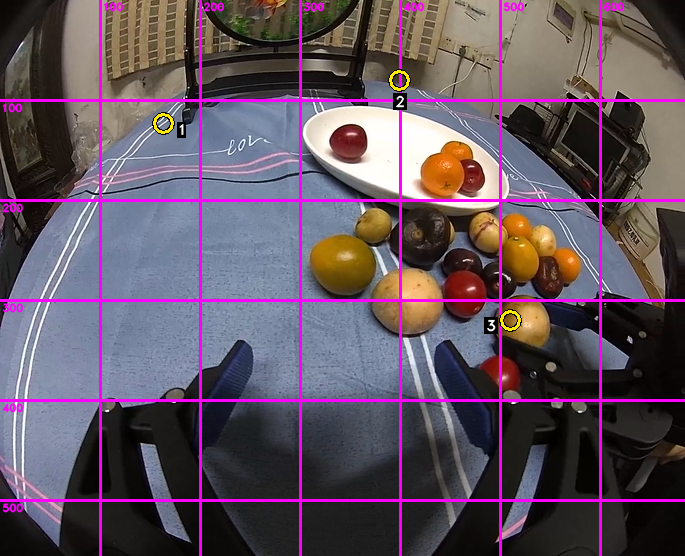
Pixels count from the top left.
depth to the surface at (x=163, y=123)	33.4 cm
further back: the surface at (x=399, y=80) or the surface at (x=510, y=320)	the surface at (x=399, y=80)
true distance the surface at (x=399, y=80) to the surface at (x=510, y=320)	124.1 cm
